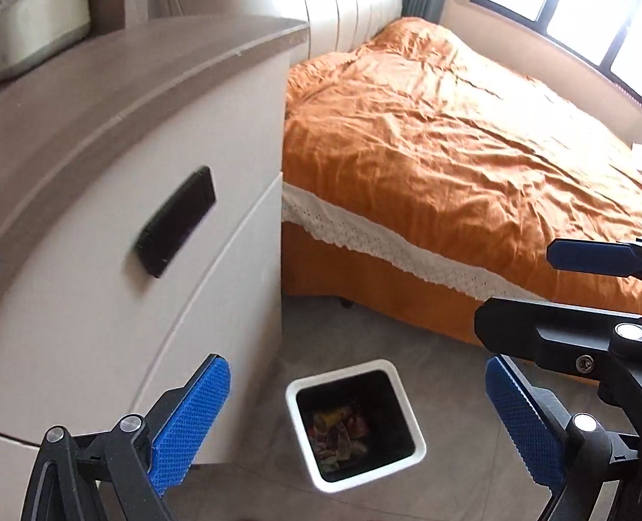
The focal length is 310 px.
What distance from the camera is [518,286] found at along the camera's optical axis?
0.53 m

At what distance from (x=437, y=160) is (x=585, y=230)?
1.325 feet

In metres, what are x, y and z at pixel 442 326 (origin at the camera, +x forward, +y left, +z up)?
(0.754, -0.310, -0.171)

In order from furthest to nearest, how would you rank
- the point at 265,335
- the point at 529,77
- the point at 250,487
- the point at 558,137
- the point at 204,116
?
1. the point at 529,77
2. the point at 558,137
3. the point at 250,487
4. the point at 265,335
5. the point at 204,116

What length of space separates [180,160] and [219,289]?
0.503ft

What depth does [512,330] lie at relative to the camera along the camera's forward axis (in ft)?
0.26

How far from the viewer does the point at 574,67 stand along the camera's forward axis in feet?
4.18

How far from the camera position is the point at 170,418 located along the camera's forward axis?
7.5cm

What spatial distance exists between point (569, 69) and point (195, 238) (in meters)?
2.41

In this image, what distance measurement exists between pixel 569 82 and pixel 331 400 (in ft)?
7.74

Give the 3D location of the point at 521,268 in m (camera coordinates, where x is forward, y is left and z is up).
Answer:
(0.503, -0.375, -0.012)

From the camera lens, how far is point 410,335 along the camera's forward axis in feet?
2.98

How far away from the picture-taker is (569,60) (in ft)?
4.14

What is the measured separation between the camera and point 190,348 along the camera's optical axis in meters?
0.26

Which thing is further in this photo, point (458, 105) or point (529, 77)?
point (529, 77)

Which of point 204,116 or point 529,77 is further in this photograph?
point 529,77

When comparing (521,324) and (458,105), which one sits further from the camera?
(458,105)

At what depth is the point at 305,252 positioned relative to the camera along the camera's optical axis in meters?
0.68

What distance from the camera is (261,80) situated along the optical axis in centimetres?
20.8

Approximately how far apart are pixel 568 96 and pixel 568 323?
2417 mm

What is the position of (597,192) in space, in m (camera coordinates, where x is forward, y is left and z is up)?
(0.654, -0.824, 0.220)

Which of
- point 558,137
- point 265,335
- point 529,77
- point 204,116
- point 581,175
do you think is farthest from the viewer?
point 529,77

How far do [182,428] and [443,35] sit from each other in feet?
5.47
